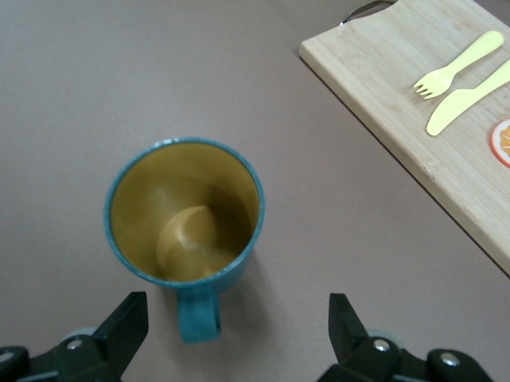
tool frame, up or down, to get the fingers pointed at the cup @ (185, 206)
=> up
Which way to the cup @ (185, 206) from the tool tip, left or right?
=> left
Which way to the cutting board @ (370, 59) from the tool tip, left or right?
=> right
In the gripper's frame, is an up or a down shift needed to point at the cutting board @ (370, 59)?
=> up
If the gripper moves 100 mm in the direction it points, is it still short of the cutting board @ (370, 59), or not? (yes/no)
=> yes
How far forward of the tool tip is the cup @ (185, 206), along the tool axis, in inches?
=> 3.2
